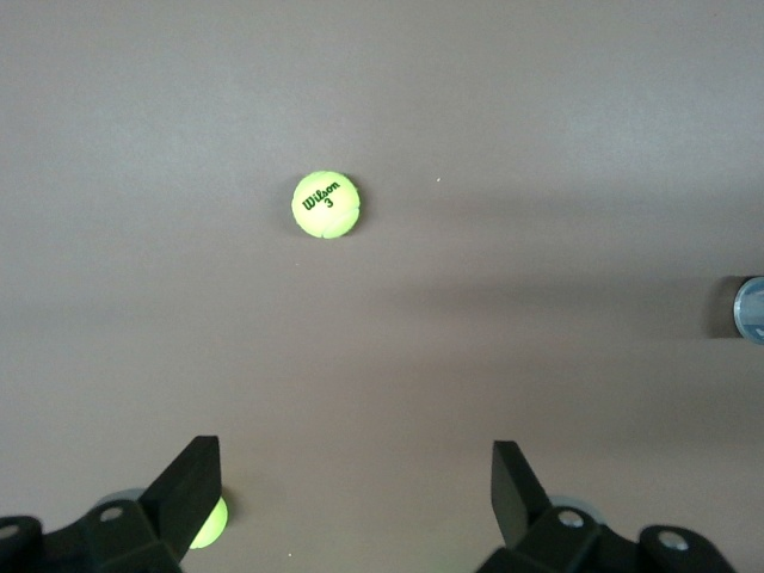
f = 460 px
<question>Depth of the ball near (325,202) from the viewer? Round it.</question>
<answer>18 inches</answer>
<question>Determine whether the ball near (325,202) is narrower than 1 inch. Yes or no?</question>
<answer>no</answer>
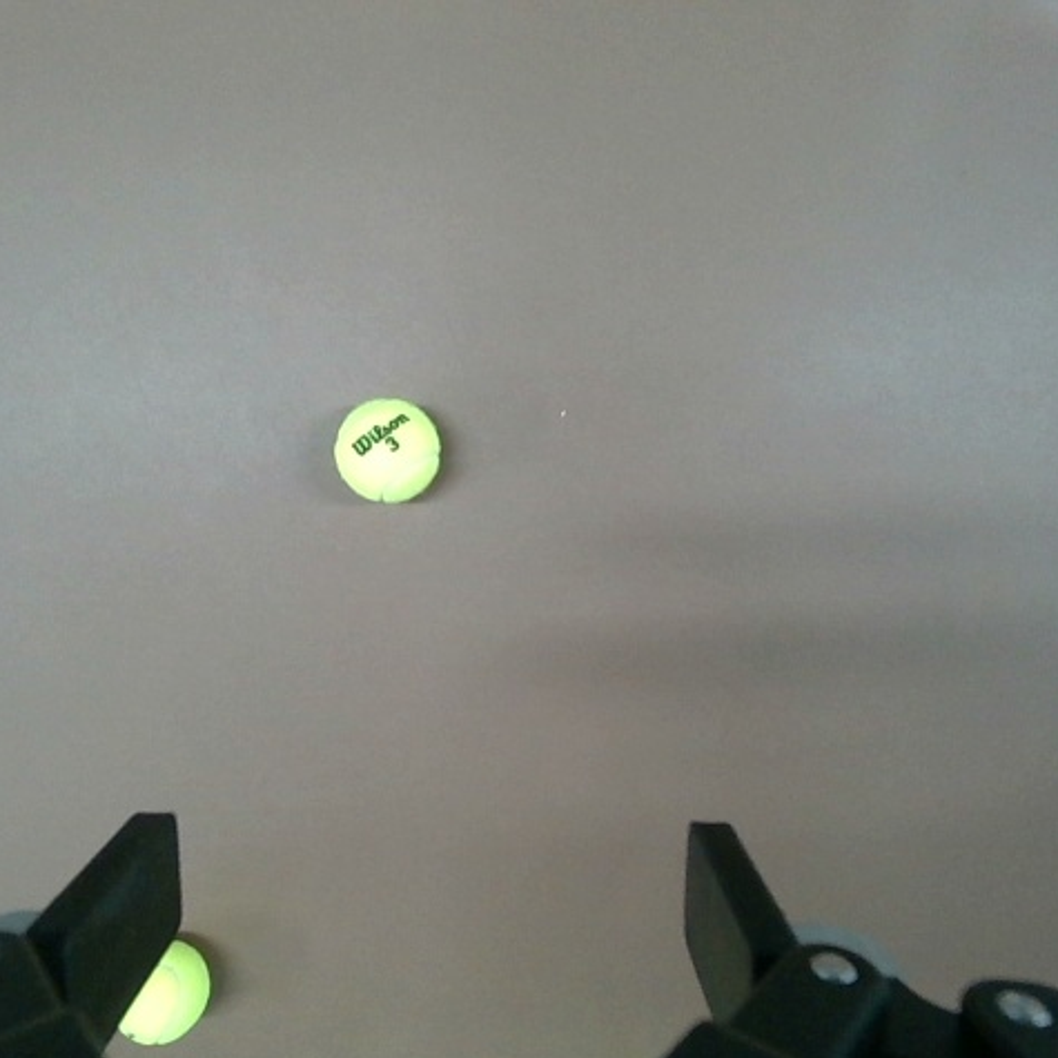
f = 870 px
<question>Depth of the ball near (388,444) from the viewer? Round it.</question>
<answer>22 inches</answer>
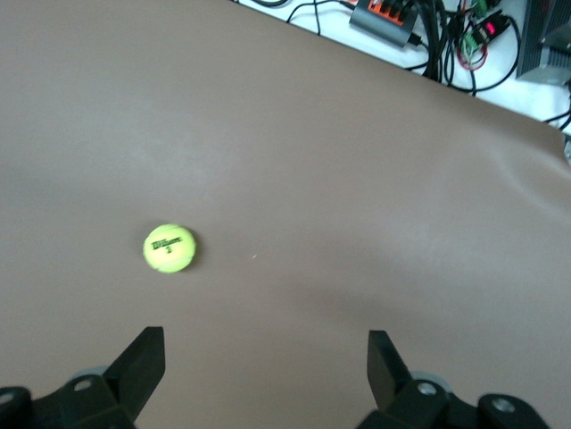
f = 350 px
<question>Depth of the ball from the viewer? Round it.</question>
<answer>19 inches</answer>
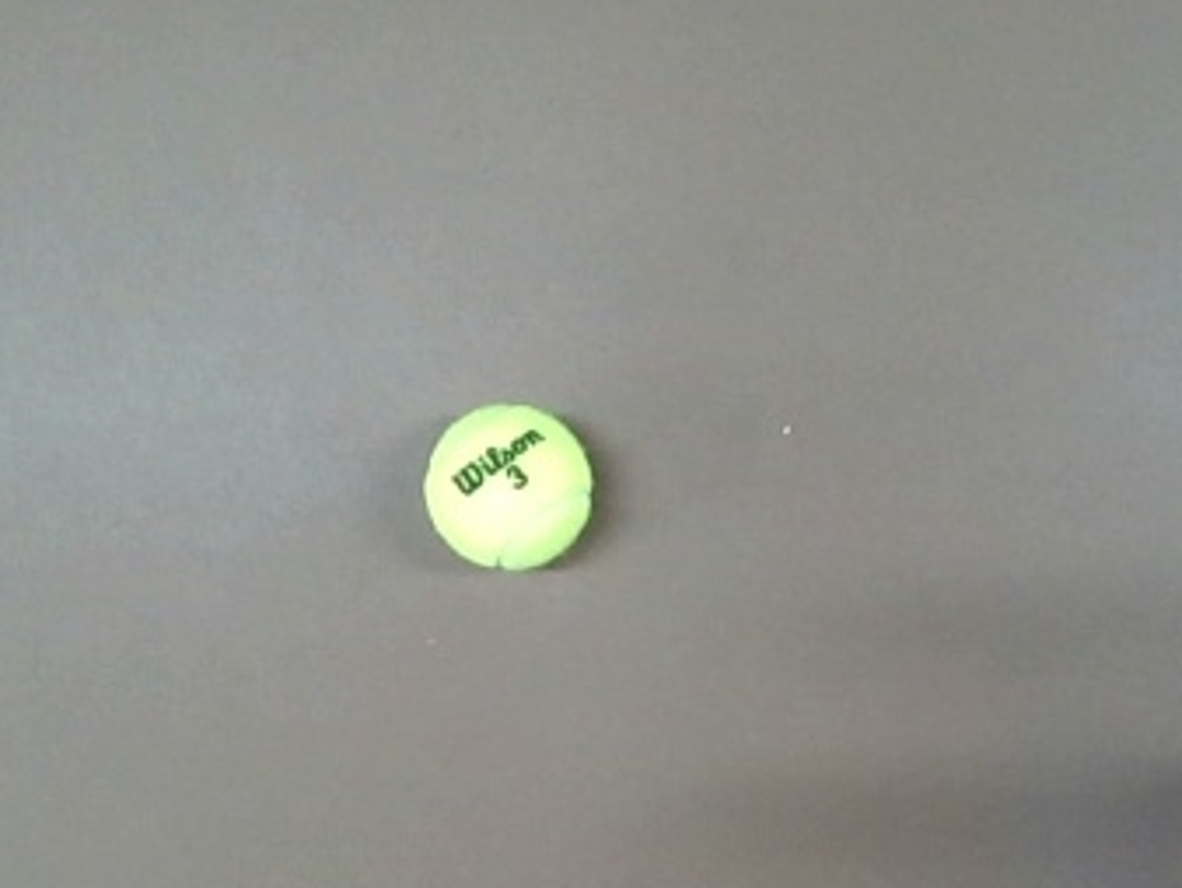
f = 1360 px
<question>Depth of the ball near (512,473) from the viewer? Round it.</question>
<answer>21 inches</answer>
